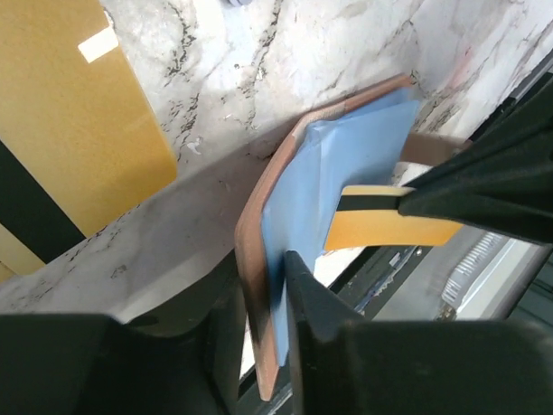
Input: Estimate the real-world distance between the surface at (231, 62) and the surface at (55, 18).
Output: Roughly 5 cm in a straight line.
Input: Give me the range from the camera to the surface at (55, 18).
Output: About 8 cm.
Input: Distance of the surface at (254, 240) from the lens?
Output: Maybe 11 cm.
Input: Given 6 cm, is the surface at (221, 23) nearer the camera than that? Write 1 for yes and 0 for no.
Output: 0
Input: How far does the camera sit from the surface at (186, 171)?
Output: That's 13 cm.
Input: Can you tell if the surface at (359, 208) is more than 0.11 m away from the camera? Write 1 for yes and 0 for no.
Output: 1
